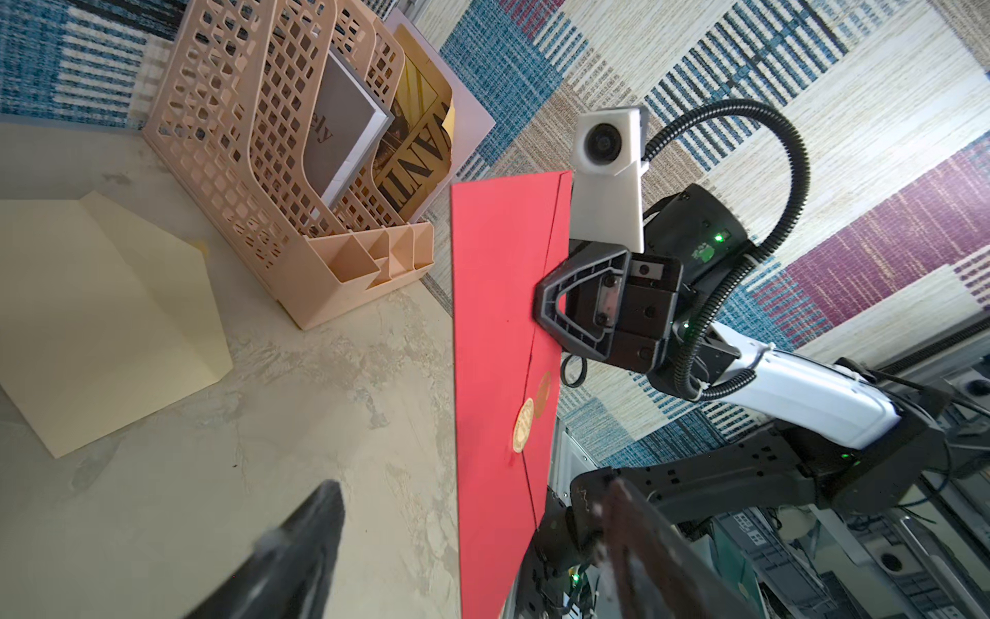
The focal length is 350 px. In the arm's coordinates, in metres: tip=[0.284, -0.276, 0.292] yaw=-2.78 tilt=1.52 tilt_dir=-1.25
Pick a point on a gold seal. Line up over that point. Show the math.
Gold seal: pixel (524, 422)
Going straight down, the gripper lands: below the picture
Offset right in the picture ≈ 0.050 m
Offset up in the picture ≈ 0.068 m
Picture right, in the arm's axes = (cos(yaw), sin(yaw)) = (cos(-2.78), sin(-2.78)) = (-0.935, -0.354)
Picture up, in the arm's axes = (-sin(yaw), cos(yaw)) = (0.354, -0.935)
Move = offset right × picture right + offset up × picture up = 0.050 × (-0.935, -0.354) + 0.068 × (0.354, -0.935) = (-0.023, -0.081) m
New position = tip + move = (0.284, -0.276) + (-0.023, -0.081) = (0.261, -0.357) m
Length of the move = √((-0.023)² + (-0.081)²) = 0.084 m
Lined up already (within 0.02 m)? 0.084 ≥ 0.02, so no
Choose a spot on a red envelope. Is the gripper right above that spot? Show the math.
Red envelope: pixel (510, 215)
Going straight down, the gripper lands: below the picture
Offset right in the picture ≈ -0.025 m
Offset up in the picture ≈ 0.067 m
Picture right, in the arm's axes = (cos(yaw), sin(yaw)) = (cos(-2.78), sin(-2.78)) = (-0.935, -0.354)
Picture up, in the arm's axes = (-sin(yaw), cos(yaw)) = (0.354, -0.935)
Move = offset right × picture right + offset up × picture up = -0.025 × (-0.935, -0.354) + 0.067 × (0.354, -0.935) = (0.047, -0.054) m
New position = tip + move = (0.284, -0.276) + (0.047, -0.054) = (0.331, -0.330) m
Length of the move = √(0.047² + (-0.054)²) = 0.072 m
Lined up (within 0.02 m)? 0.072 ≥ 0.02, so no
